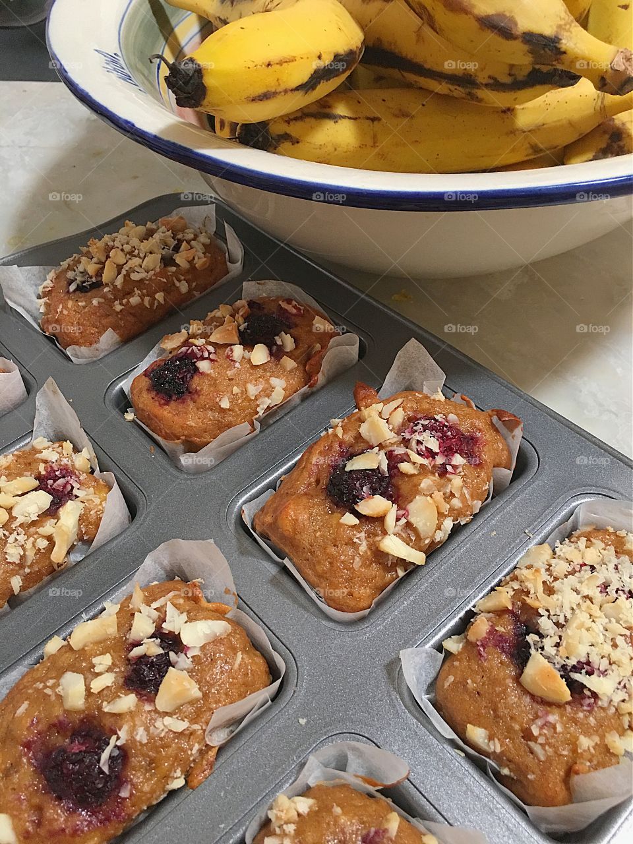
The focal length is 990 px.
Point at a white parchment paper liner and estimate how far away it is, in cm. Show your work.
Pixel: (395, 380)
Edges: (300, 582), (444, 374)
Apparent size = sqrt((444 - 300)**2 + (582 - 374)**2) = 253 px
Physical size ~ 9.6 cm
Depth = focal length * physical size / apparent size = 990 * 9.6 / 253 = 37.6 cm
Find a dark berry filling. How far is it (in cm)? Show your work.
Pixel: (84, 769)
Edges: (60, 799), (108, 735)
Apparent size = sqrt((108 - 60)**2 + (799 - 735)**2) = 80 px
Physical size ~ 2.3 cm
Depth = focal length * physical size / apparent size = 990 * 2.3 / 80 = 28.5 cm
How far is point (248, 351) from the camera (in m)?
0.38
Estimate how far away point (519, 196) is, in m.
0.30
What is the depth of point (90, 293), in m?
0.41
